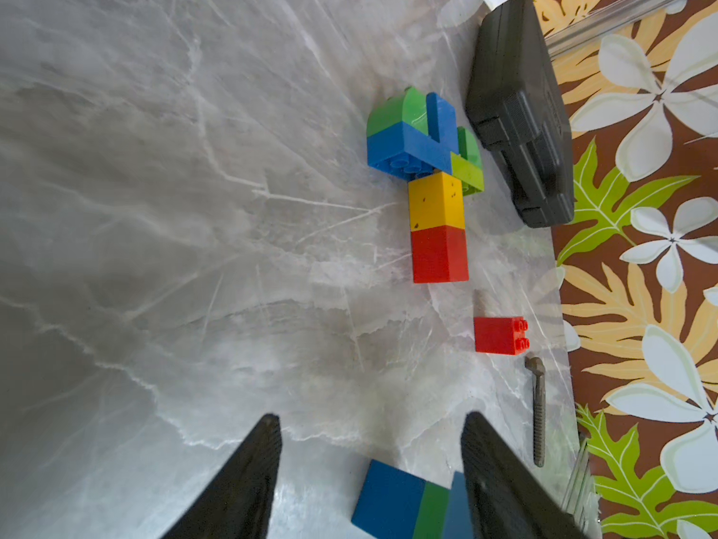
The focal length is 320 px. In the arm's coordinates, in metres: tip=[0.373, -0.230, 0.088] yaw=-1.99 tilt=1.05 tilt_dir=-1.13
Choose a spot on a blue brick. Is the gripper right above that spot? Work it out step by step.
Blue brick: pixel (384, 515)
Where the gripper would land: (246, 401)
Error right in the image ≈ 0.076 m
Error up in the image ≈ -0.060 m
Image right, in the arm's axes = (cos(yaw), sin(yaw)) = (cos(-1.99), sin(-1.99)) = (-0.407, -0.913)
Image up, in the arm's axes = (-sin(yaw), cos(yaw)) = (0.913, -0.407)
Move = error right × image right + error up × image up = 0.076 × (-0.407, -0.913) + (-0.060) × (0.913, -0.407) = (-0.086, -0.045) m
Goal = tip + move = (0.373, -0.230) + (-0.086, -0.045) = (0.287, -0.275) m
Length of the move = √((-0.086)² + (-0.045)²) = 0.097 m
Lined up (within 0.02 m)? 0.097 ≥ 0.02, so no
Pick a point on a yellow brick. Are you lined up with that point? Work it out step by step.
Yellow brick: pixel (435, 193)
Where the gripper would land: (246, 401)
Error right in the image ≈ 0.123 m
Error up in the image ≈ 0.125 m
Image right, in the arm's axes = (cos(yaw), sin(yaw)) = (cos(-1.99), sin(-1.99)) = (-0.407, -0.913)
Image up, in the arm's axes = (-sin(yaw), cos(yaw)) = (0.913, -0.407)
Move = error right × image right + error up × image up = 0.123 × (-0.407, -0.913) + 0.125 × (0.913, -0.407) = (0.064, -0.163) m
Goal = tip + move = (0.373, -0.230) + (0.064, -0.163) = (0.437, -0.393) m
Length of the move = √(0.064² + (-0.163)²) = 0.175 m
Lined up (within 0.02 m)? 0.175 ≥ 0.02, so no
